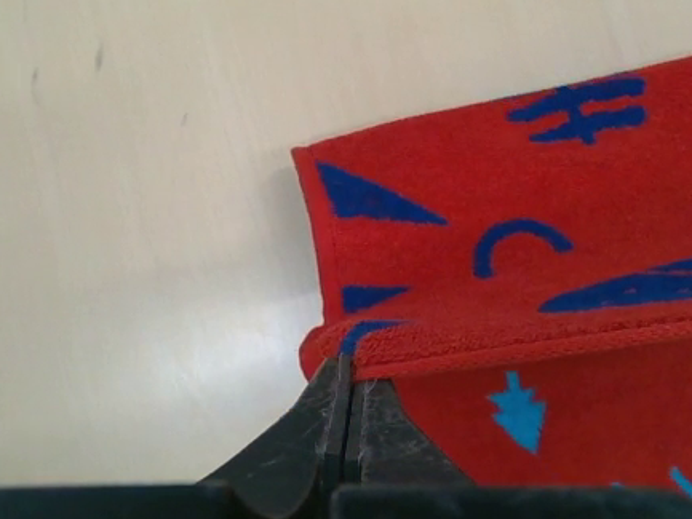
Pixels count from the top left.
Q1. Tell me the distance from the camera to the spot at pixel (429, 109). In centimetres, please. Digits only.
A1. 30.7

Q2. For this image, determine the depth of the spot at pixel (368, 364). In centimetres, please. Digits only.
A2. 13.2

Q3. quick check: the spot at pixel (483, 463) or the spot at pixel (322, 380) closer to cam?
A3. spot at pixel (322, 380)

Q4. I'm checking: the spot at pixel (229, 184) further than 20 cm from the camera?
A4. Yes

